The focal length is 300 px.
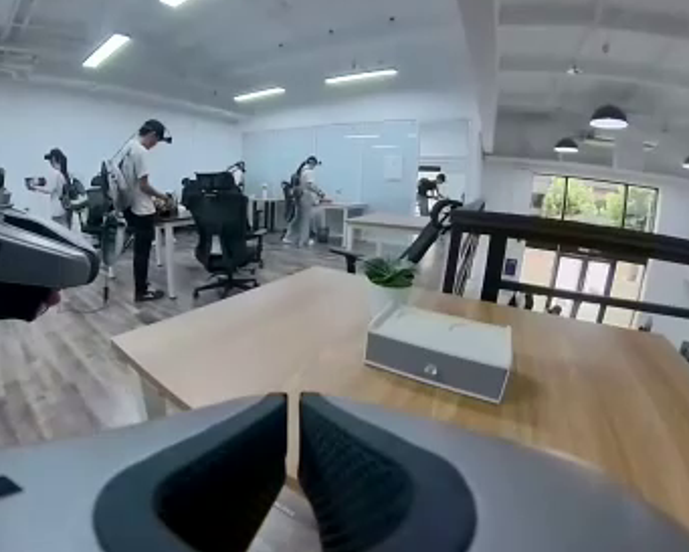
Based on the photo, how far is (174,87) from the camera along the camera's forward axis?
4582 millimetres

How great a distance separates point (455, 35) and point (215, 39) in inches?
152.41

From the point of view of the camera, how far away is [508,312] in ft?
2.881

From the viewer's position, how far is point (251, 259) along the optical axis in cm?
271.9

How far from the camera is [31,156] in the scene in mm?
2858

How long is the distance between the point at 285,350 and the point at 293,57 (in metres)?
5.954

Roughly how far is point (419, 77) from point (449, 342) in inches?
227.96

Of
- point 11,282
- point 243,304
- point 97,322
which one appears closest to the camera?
point 11,282

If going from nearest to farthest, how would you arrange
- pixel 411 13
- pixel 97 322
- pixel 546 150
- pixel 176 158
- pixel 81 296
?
pixel 97 322 < pixel 81 296 < pixel 411 13 < pixel 176 158 < pixel 546 150

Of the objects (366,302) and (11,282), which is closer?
(11,282)

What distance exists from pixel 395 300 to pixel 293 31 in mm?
5100

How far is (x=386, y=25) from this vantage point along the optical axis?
3801 millimetres

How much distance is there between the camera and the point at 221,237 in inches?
94.54

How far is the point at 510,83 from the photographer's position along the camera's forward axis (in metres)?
4.926

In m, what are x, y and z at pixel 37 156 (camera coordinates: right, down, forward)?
(-4.536, -1.713, 2.934)

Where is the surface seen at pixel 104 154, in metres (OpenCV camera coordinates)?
(-3.953, -1.979, 3.833)

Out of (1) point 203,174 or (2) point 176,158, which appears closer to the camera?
(1) point 203,174

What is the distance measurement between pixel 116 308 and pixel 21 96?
3.986 m

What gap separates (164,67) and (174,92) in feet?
1.686

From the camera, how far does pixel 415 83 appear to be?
499.8 centimetres

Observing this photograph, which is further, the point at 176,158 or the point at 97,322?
the point at 176,158

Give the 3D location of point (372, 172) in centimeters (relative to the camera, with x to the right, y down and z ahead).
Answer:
(55.1, -187.1, 541.6)

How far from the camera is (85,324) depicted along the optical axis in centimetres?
190.2
